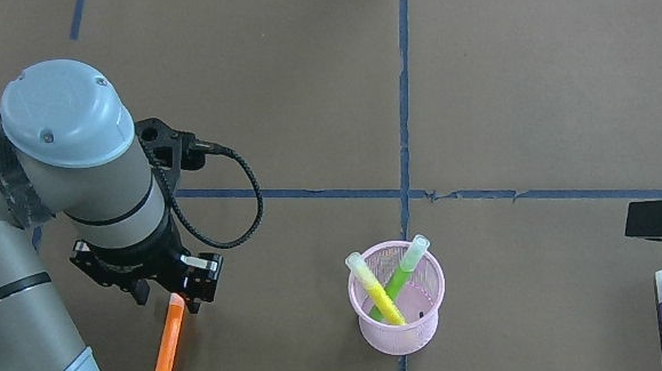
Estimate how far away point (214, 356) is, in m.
0.828
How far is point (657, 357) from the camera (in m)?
0.831
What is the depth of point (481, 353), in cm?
83.3
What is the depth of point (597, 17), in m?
0.983
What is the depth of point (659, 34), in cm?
97.9
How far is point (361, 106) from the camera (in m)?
0.938
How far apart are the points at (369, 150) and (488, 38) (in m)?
0.211
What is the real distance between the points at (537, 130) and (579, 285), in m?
0.198
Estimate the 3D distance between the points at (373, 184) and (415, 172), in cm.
5.0
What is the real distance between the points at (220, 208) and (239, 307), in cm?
12.1
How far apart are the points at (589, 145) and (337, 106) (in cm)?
29.6
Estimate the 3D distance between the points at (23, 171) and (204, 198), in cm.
35.5
